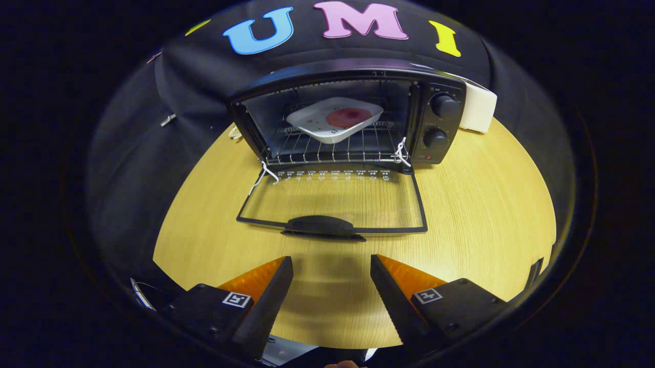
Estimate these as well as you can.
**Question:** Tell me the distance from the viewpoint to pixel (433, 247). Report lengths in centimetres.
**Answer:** 18.8 centimetres.

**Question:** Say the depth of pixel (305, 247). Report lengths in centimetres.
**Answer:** 22.5 centimetres.

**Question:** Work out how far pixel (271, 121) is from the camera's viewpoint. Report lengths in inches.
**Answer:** 11.2 inches.

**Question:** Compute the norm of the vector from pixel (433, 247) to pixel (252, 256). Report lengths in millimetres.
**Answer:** 270 millimetres.

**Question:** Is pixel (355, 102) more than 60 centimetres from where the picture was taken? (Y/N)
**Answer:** N.

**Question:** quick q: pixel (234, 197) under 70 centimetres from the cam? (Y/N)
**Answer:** Y.

